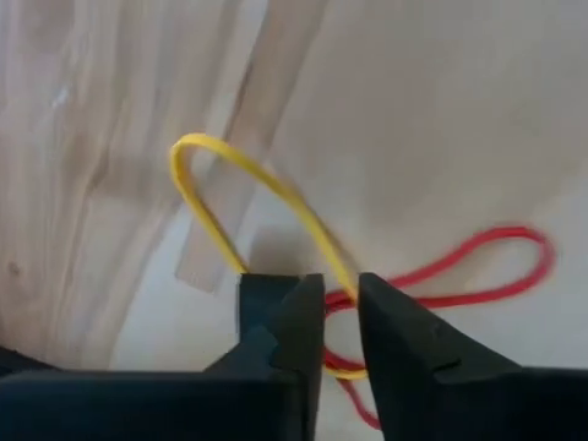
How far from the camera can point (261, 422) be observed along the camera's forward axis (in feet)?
0.12

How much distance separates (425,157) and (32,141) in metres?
0.12

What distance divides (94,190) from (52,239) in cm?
3.1

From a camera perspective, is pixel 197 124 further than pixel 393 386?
Yes

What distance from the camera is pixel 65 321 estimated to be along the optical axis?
0.17 m

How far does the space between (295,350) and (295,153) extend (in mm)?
64

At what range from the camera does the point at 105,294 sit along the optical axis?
15.7 centimetres

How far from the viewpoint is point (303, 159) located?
11.5 cm

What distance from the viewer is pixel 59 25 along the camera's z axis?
0.342 ft

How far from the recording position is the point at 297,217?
0.12 meters

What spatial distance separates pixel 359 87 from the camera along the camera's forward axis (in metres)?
0.10

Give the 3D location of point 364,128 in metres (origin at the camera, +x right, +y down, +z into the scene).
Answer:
(0.019, -0.025, 0.107)

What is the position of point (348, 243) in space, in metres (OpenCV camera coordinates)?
(0.018, 0.007, 0.128)

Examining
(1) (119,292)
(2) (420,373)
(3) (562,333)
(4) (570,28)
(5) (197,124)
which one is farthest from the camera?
(1) (119,292)

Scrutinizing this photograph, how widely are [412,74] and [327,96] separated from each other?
22 mm

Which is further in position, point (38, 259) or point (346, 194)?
point (38, 259)

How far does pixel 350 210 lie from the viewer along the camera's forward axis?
0.12 m
